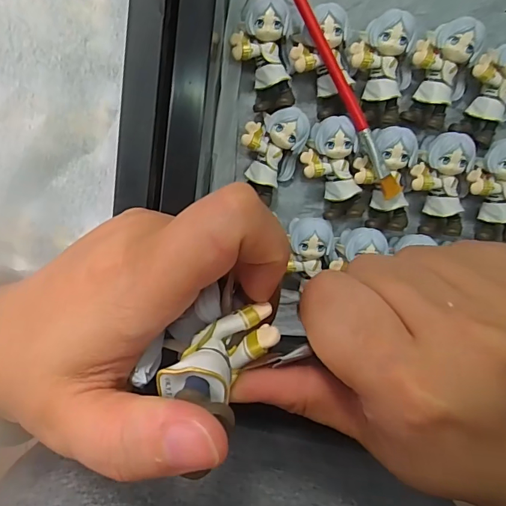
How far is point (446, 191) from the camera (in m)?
0.261
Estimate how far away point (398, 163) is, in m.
0.261
